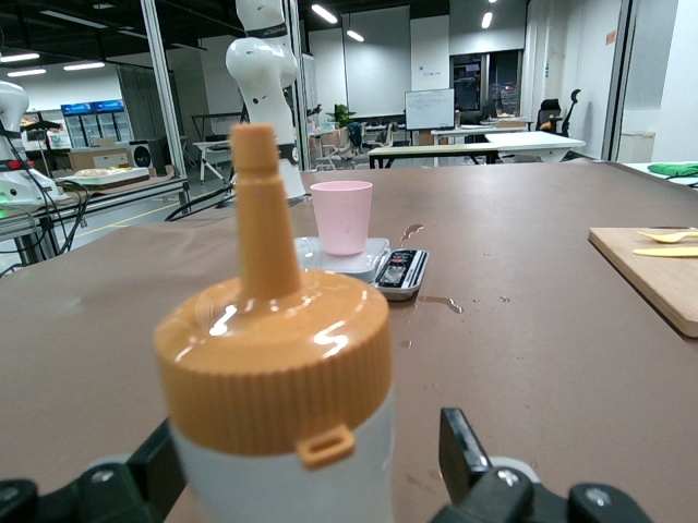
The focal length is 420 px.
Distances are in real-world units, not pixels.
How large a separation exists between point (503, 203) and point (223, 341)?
94.9 cm

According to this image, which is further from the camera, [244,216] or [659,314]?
[659,314]

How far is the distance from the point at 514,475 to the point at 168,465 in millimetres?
98

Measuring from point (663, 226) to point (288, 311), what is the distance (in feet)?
2.656

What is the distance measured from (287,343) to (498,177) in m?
1.359

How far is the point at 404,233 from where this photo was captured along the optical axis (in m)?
0.747

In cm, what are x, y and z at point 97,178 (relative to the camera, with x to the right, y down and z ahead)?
(-100.5, -33.8, 165.6)

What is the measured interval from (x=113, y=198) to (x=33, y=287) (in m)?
1.118

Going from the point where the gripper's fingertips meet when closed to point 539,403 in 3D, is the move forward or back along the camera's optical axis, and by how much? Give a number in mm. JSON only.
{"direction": "forward", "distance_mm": 131}

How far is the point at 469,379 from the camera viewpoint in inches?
12.86

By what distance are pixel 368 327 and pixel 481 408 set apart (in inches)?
9.82

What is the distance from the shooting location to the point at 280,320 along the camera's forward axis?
0.258ft

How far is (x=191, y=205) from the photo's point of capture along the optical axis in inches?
43.28

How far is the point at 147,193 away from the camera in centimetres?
175.6

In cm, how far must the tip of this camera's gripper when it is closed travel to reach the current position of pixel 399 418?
14.1

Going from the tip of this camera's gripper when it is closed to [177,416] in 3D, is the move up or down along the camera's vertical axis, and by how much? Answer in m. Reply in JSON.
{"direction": "up", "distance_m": 0.031}

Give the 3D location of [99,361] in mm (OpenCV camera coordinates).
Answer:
(-234, 91, 389)

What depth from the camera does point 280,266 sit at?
0.087 m

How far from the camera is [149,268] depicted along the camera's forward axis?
2.100 ft

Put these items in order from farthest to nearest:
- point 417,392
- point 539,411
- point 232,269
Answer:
1. point 232,269
2. point 417,392
3. point 539,411

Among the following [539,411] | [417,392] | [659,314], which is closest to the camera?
[539,411]

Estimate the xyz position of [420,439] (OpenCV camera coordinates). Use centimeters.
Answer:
(4.4, 11.3, 27.0)

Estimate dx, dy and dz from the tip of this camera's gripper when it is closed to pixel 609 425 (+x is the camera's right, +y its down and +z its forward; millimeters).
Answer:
(177, 45, 107)

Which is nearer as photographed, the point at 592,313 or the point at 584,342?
the point at 584,342

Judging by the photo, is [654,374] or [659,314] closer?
[654,374]

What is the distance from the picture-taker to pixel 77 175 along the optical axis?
1.708 m

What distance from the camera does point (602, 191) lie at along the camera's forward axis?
100.5cm
